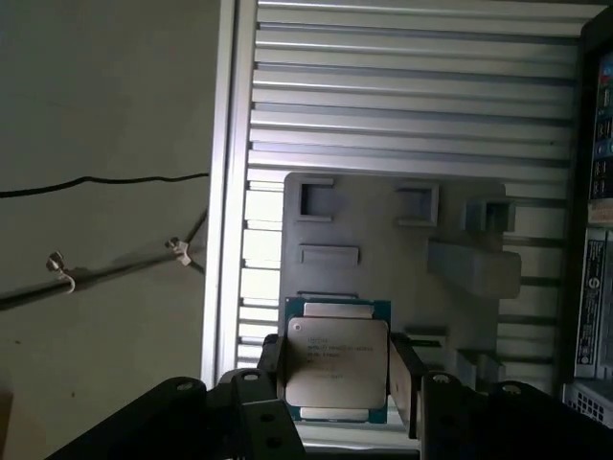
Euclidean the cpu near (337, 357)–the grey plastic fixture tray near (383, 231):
23.0 cm
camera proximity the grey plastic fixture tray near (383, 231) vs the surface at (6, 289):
the grey plastic fixture tray near (383, 231)
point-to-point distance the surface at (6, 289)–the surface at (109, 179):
50.2 cm
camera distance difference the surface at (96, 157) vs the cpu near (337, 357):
104.6 cm
